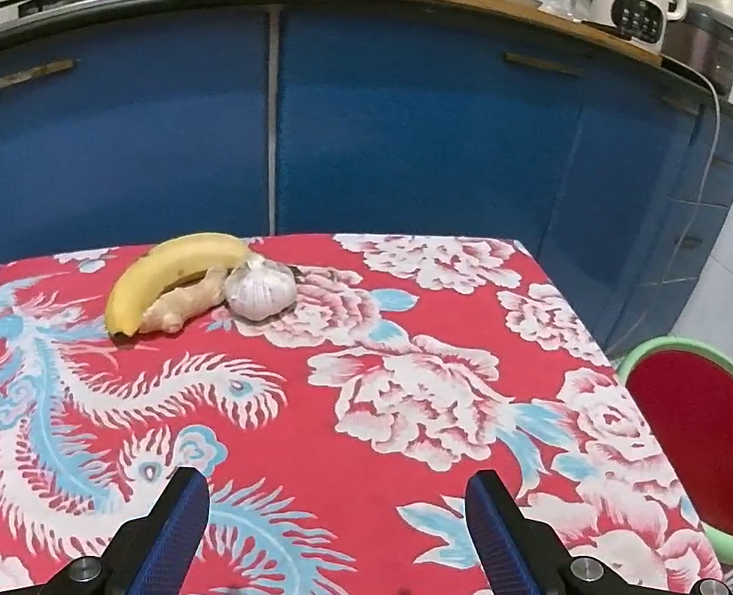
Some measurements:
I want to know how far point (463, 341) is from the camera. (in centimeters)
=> 35.2
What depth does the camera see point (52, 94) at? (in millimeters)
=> 364
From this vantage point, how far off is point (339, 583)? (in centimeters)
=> 19.2
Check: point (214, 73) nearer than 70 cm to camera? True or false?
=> true
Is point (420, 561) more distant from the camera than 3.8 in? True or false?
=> true
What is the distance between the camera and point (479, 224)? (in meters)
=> 0.694
